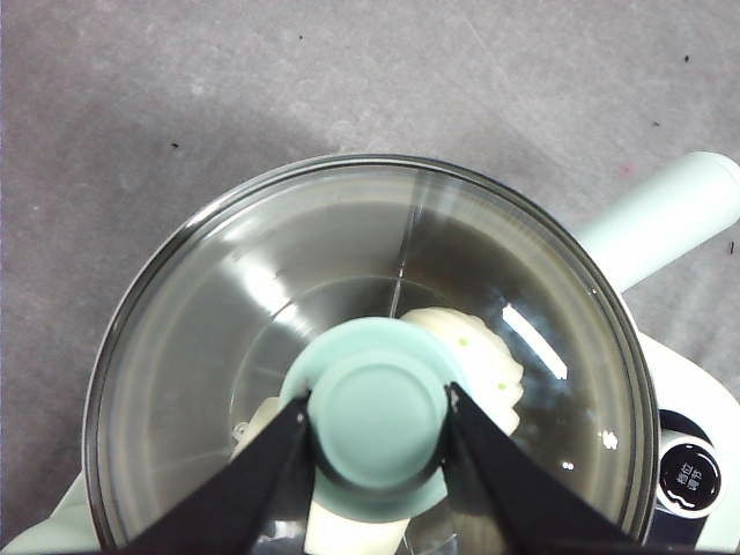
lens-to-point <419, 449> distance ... 10.1 centimetres
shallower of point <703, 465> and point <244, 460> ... point <244, 460>
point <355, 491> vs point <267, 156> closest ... point <355, 491>
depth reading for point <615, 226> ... 19.4 centimetres
